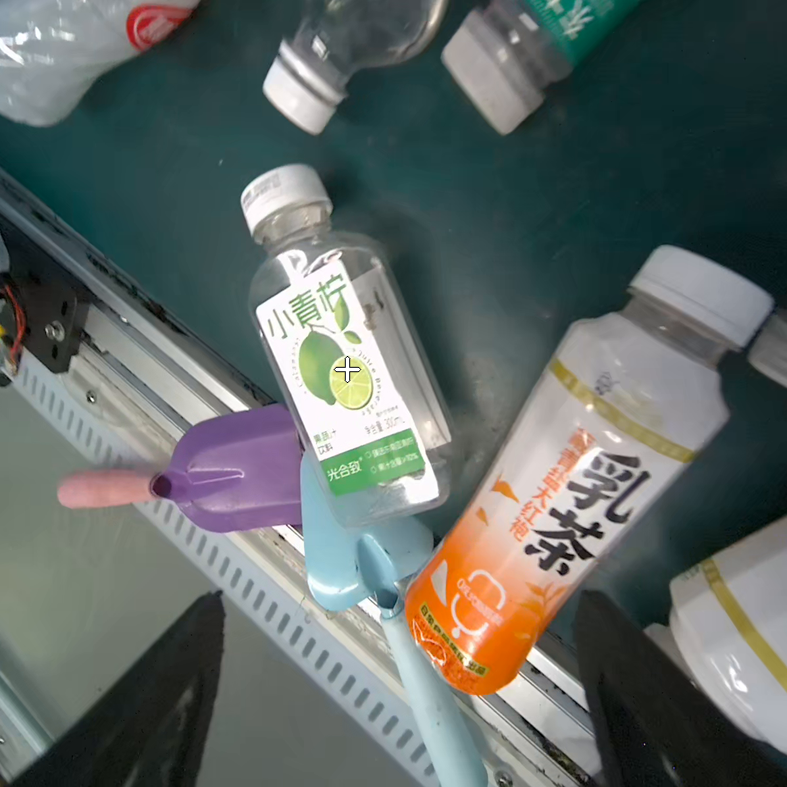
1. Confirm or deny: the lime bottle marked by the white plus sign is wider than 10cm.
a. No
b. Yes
a
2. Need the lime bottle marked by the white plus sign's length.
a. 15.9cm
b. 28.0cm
a
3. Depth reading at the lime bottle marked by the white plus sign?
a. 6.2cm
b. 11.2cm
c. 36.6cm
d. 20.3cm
d
